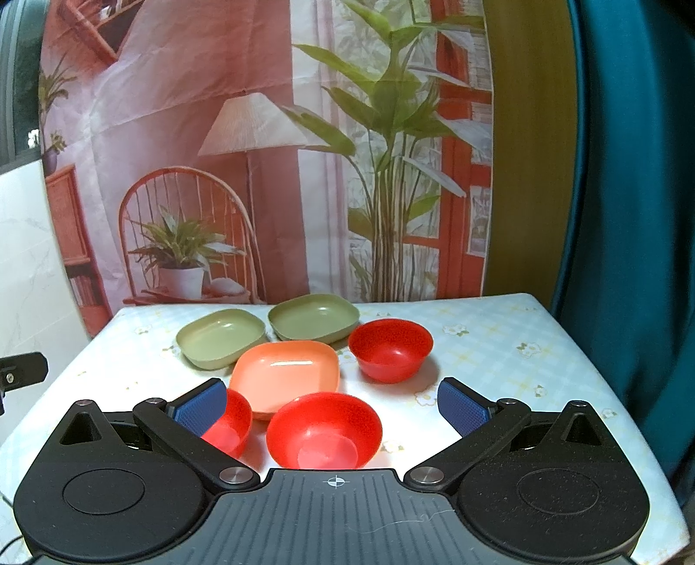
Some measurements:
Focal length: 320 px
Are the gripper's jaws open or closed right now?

The gripper is open, with a wide gap between its two jaws.

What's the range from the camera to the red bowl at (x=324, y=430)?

13.9 inches

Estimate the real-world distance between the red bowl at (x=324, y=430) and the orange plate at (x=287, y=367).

5.4 inches

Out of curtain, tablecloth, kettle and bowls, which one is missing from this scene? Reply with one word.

Kettle

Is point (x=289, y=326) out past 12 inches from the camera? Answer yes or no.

yes

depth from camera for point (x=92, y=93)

21.2 inches

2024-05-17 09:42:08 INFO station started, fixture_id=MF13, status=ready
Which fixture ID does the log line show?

The log line shows fixture ID MF13.

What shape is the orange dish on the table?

The orange dish is roughly square with rounded corners.

